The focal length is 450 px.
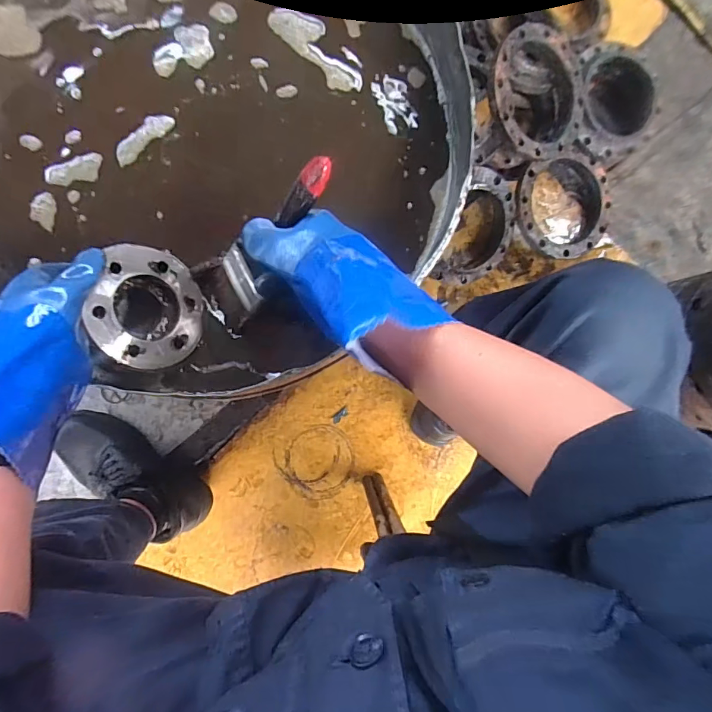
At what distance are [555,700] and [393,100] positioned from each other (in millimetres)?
548

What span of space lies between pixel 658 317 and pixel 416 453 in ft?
1.73

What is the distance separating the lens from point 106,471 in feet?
2.16

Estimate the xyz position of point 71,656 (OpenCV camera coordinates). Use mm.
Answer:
(-197, 207, 310)

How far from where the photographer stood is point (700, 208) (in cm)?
91.0

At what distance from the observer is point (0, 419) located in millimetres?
289

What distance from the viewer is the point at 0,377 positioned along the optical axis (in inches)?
11.61

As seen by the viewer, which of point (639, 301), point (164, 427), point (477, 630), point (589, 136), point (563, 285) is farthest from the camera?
point (589, 136)

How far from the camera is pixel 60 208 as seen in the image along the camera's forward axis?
47.8cm

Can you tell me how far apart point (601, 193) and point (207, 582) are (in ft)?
3.34

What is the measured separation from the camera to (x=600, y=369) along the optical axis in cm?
35.3

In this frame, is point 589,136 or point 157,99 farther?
point 589,136

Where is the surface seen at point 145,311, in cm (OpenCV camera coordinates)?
(-22.7, -4.8, 48.4)

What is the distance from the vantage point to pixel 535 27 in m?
0.74

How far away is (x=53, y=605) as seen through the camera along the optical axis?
31.8 centimetres

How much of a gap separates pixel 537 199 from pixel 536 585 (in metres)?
0.85

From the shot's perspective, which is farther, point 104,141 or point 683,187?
point 683,187

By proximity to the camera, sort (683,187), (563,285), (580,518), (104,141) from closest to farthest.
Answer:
(580,518) → (563,285) → (104,141) → (683,187)

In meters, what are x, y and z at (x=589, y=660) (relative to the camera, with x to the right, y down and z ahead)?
(0.090, 0.117, 0.173)

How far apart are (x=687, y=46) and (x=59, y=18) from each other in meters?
1.20

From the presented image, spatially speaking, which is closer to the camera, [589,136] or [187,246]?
[187,246]

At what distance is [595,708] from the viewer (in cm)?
16.2

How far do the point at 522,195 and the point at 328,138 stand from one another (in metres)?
0.45
